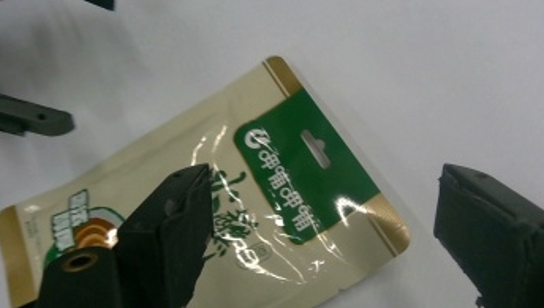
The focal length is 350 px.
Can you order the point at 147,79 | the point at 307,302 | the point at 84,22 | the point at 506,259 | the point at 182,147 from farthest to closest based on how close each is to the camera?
the point at 84,22 > the point at 147,79 > the point at 182,147 > the point at 307,302 > the point at 506,259

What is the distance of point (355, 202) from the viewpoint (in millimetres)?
157

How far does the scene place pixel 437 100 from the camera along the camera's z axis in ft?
0.592

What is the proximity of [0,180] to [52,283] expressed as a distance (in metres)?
0.203

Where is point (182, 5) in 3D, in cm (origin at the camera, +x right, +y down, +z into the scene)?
(-6.1, -10.3, 24.6)

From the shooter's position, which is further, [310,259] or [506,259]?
[310,259]

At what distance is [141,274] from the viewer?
6.9 cm

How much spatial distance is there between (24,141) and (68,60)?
62mm

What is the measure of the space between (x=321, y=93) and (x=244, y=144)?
2.09 inches

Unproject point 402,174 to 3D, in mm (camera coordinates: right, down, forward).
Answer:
(66, 10, 169)

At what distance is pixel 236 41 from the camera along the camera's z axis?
0.736 feet

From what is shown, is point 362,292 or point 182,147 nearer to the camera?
point 362,292

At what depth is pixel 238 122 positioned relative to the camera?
0.637 ft

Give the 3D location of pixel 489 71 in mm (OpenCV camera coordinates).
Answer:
(119, -45, 181)

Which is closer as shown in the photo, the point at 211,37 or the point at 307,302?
the point at 307,302

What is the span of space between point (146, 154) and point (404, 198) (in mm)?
141

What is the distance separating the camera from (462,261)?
0.275 feet

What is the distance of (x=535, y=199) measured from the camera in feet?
0.498

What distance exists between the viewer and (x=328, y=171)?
0.548 ft

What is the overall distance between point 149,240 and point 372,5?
20.2cm

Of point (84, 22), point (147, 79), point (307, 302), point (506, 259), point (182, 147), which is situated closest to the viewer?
point (506, 259)

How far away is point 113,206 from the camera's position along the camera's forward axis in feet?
0.597

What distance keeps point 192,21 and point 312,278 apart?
184 millimetres
